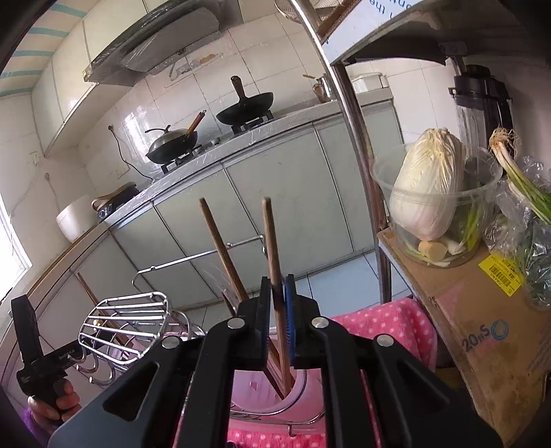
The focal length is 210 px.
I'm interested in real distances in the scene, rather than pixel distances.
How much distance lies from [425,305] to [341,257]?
82.0 cm

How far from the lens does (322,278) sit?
1.07m

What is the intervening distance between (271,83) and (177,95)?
0.63 metres

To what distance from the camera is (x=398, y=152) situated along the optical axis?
33.8cm

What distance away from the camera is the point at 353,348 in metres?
0.06

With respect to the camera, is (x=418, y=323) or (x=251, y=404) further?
(x=418, y=323)

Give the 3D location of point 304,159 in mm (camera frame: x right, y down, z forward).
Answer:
(111, -272, 806)

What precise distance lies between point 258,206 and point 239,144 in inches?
10.78

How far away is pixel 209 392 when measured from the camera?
4.4cm

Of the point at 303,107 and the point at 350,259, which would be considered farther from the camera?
the point at 303,107

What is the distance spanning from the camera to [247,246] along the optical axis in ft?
3.25

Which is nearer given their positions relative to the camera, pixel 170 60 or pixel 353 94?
pixel 353 94

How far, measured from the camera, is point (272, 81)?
3.597 ft

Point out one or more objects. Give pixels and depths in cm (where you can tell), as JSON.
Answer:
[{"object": "cardboard box", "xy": [482, 337]}, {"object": "metal shelf post", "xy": [365, 163]}, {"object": "cabbage tub", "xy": [434, 207], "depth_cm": 23.2}, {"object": "pink cup", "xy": [261, 389]}]

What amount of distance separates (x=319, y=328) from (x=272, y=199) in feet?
2.70

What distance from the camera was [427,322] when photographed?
0.24 meters

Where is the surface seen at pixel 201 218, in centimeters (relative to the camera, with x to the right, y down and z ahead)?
(-34.0, -4.1, 91.1)

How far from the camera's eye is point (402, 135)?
0.75 meters
